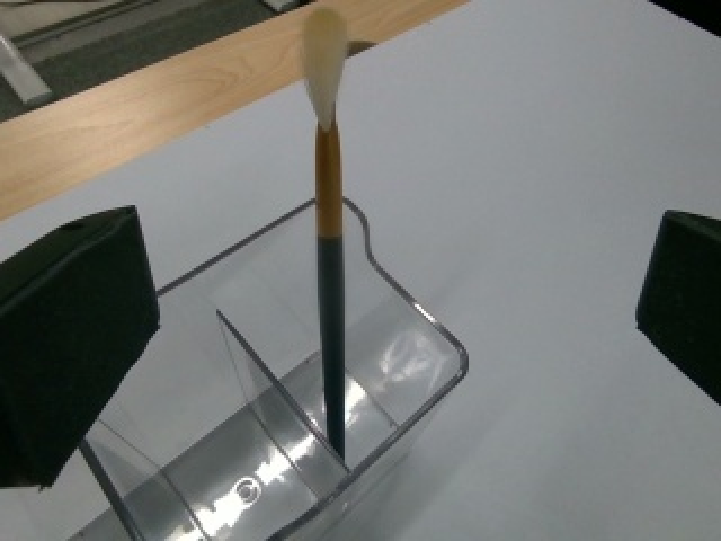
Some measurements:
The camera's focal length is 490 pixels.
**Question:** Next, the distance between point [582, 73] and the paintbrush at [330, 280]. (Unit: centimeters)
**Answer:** around 31.9 cm

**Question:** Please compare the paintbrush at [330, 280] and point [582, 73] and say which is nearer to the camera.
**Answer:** the paintbrush at [330, 280]

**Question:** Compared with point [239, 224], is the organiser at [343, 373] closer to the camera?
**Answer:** yes

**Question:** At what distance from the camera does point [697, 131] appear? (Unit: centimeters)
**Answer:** around 33.1 cm

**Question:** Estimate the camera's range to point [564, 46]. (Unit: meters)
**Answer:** around 0.378 m

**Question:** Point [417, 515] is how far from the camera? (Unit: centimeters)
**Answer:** around 18.8 cm

